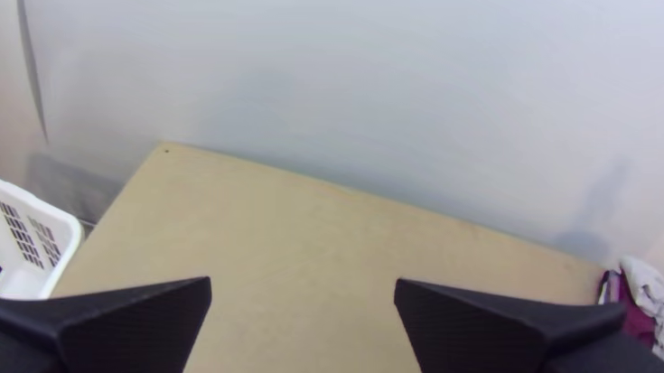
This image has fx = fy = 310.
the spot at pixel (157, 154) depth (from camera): 49.2 centimeters.
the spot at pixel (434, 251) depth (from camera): 48.6 centimeters.
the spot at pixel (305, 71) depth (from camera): 43.6 centimeters.
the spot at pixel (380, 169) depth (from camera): 54.3 centimeters.
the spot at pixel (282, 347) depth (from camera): 31.7 centimeters.
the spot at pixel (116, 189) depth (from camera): 61.6 centimeters.
